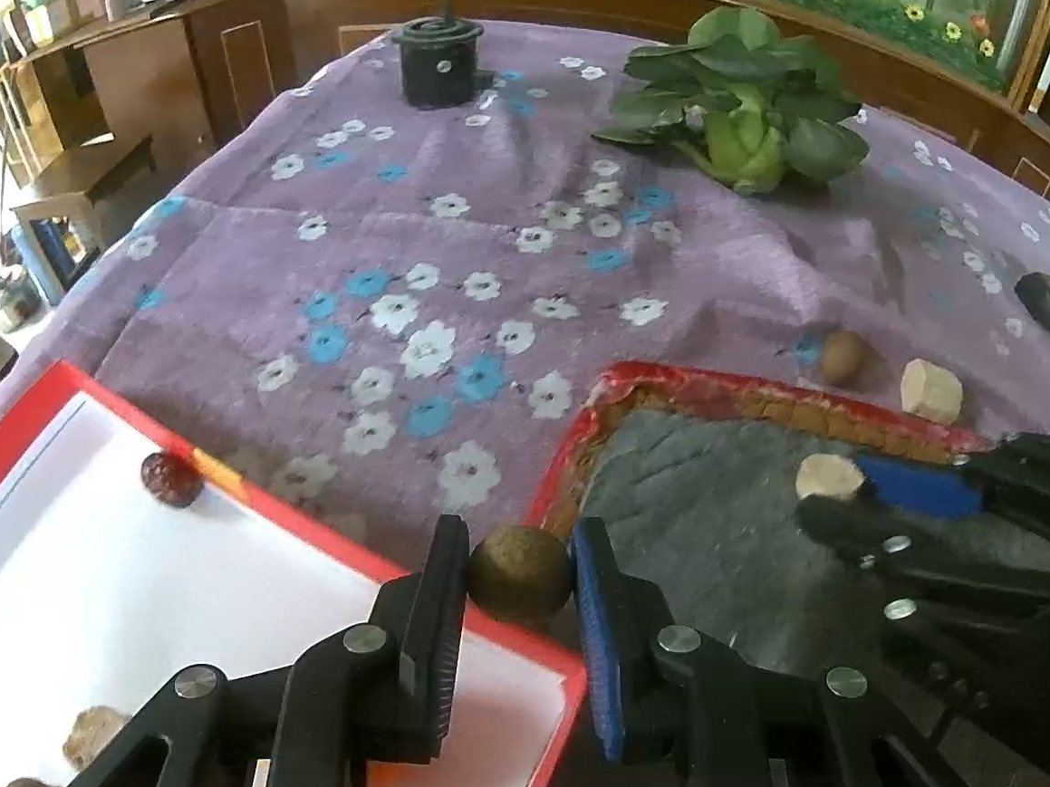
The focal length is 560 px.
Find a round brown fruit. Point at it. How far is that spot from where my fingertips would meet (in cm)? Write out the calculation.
Where the fingertips would meet: at (515, 548), depth ≈ 13.1 cm
Round brown fruit: at (520, 573), depth ≈ 10.9 cm
Forward = object depth - fingertip depth = 10.9 - 13.1 = -2.2 cm
Right of the fingertips ≈ 0.1 cm
Down from the fingertips ≈ 0.0 cm
Straight-line distance = sqrt(forward^2 + right^2 + down^2) = sqrt((-2.2)^2 + 0.1^2 + 0.0^2) = 2.2 cm
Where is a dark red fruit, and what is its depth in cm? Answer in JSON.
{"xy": [169, 480], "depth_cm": 17.8}
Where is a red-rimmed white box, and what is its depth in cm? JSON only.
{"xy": [99, 609], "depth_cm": 15.4}
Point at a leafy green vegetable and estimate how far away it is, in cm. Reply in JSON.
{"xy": [742, 102], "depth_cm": 28.9}
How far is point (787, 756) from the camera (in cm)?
6.3
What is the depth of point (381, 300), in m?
0.26
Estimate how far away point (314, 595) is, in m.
0.17
